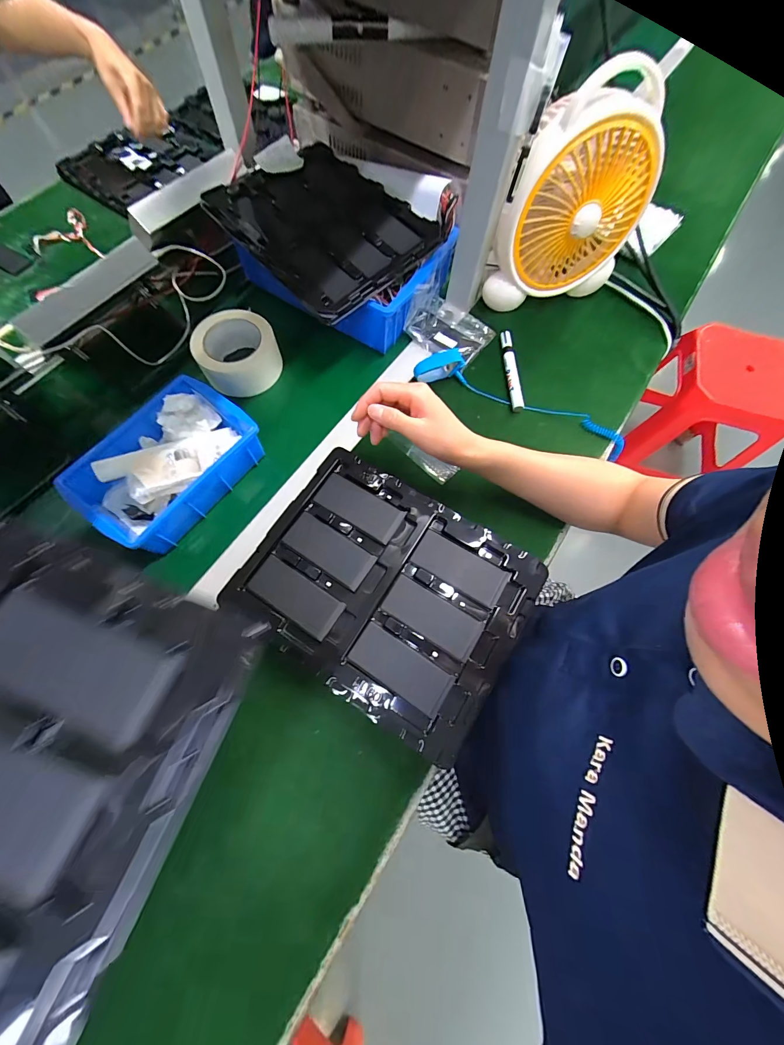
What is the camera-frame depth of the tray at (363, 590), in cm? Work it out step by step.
Edge pixels: (273, 523), (494, 684)
True span across the view ≈ 28.3 cm
Apparent span = √((494 − 273)² + (684 − 523)²) = 273 px
Focal length ≈ 360 px
Depth = focal length × true span ÷ apparent span = 360 × 28.3 ÷ 273 = 37.3 cm
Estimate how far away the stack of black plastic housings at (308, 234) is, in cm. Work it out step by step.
Edge pixels: (253, 170), (380, 293)
True span across the view ≈ 24.9 cm
Apparent span = √((380 − 253)² + (293 − 170)²) = 177 px
Depth = focal length × true span ÷ apparent span = 360 × 24.9 ÷ 177 = 50.6 cm
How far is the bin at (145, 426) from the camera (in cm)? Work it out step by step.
Edge pixels: (98, 531), (230, 400)
True span across the view ≈ 23.1 cm
Apparent span = √((230 − 98)² + (531 − 400)²) = 186 px
Depth = focal length × true span ÷ apparent span = 360 × 23.1 ÷ 186 = 44.7 cm
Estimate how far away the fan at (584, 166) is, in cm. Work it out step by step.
Edge pixels: (637, 51), (505, 312)
True span across the view ≈ 41.2 cm
Apparent span = √((637 − 505)² + (312 − 51)²) = 292 px
Depth = focal length × true span ÷ apparent span = 360 × 41.2 ÷ 292 = 50.8 cm
